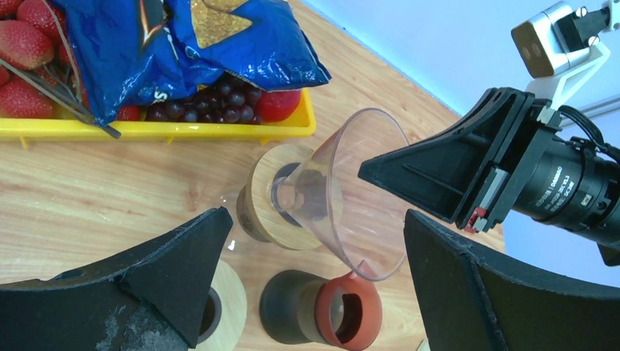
> What is the depth gap between the gripper fingertips and the yellow tray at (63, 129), along the approach direction only, in cm?
Estimated 11.8 centimetres.
> Left or right of the gripper: the blue snack bag at (158, 47)?
From what I can see, left.
> Where is the yellow tray left-right relative to the gripper fingers, and how far, in cm?
21.3 centimetres left to line up with the yellow tray.
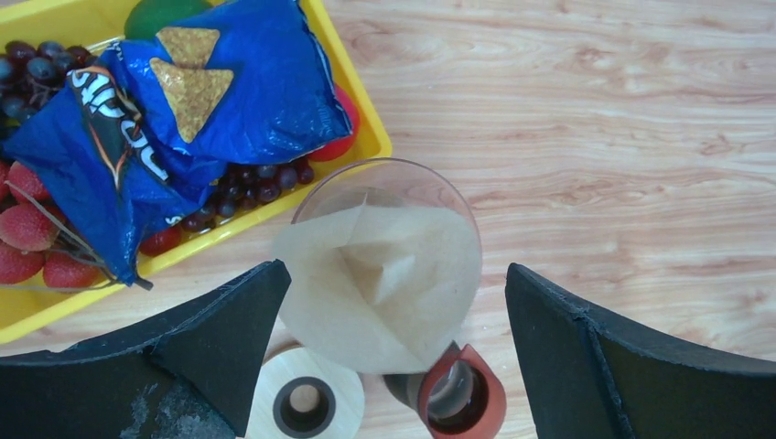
> What is the depth gap between the gripper fingertips and the thin tan paper coffee filter, along the approach direction only, in cm?
Estimated 2.3 centimetres.
> Where is the thin tan paper coffee filter left-right relative to the gripper fingers, and how far, in cm?
0.4 centimetres left to line up with the thin tan paper coffee filter.
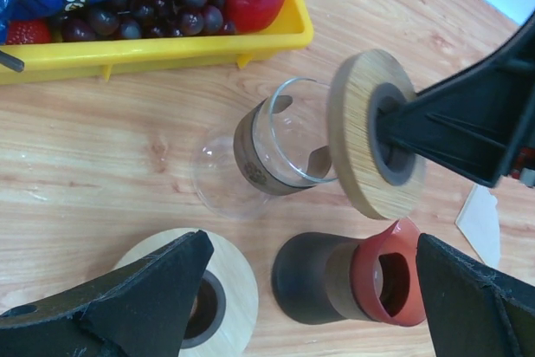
> What is the depth gap between the gripper fingertips and the yellow tray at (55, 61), along the approach direction only, in cm?
Estimated 12.9 centimetres.
> Where is the yellow tray left-right relative to the gripper fingers, and how far, in cm?
15.9 centimetres left to line up with the yellow tray.
